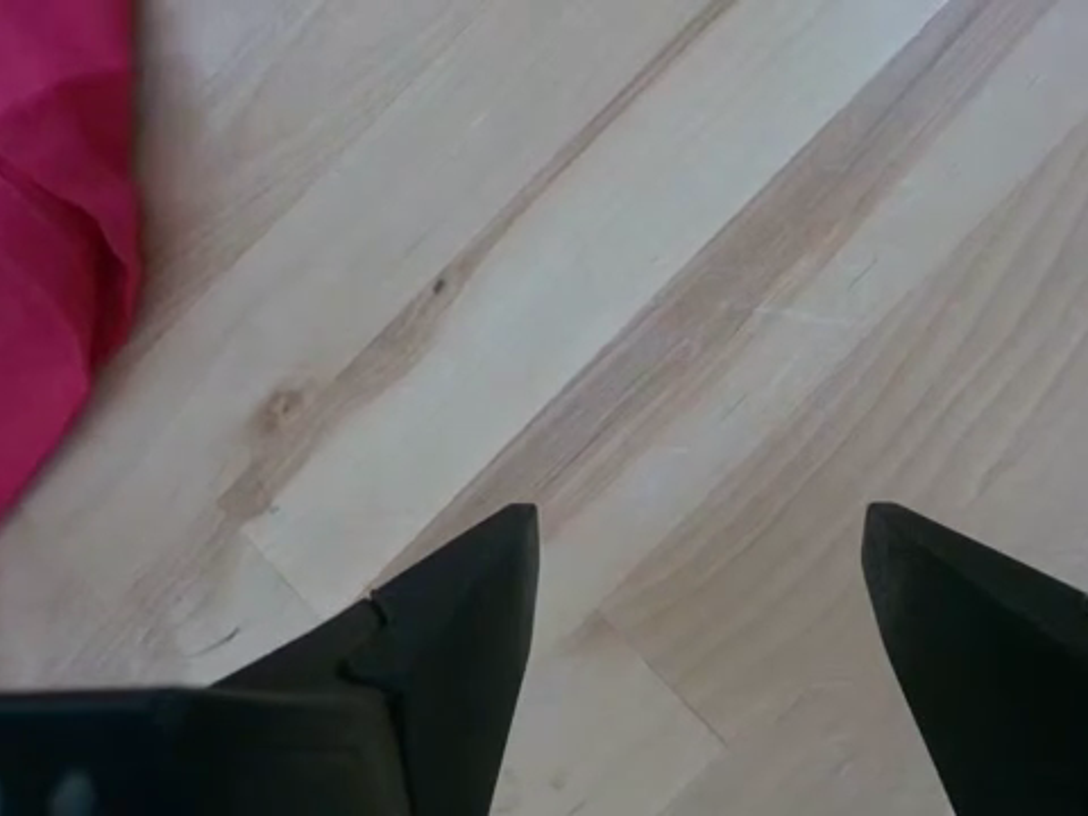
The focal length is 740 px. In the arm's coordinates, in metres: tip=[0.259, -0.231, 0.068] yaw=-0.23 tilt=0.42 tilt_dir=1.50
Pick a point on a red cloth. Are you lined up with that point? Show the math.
Red cloth: at (23, 89)
Spot straight below the gripper: (704, 510)
Offset right in the picture: about -0.173 m
Offset up in the picture: about 0.107 m
Picture right, in the arm's axes = (cos(yaw), sin(yaw)) = (cos(-0.23), sin(-0.23)) = (0.974, -0.228)
Picture up, in the arm's axes = (-sin(yaw), cos(yaw)) = (0.228, 0.974)
Move = offset right * picture right + offset up * picture up = -0.173 * (0.974, -0.228) + 0.107 * (0.228, 0.974) = (-0.144, 0.144) m
Target = tip + move = (0.259, -0.231) + (-0.144, 0.144) = (0.115, -0.087) m
Distance to move = sqrt((-0.144)^2 + 0.144^2) = 0.204 m
Lined up (within 0.02 m)? 0.204 >= 0.02, so no
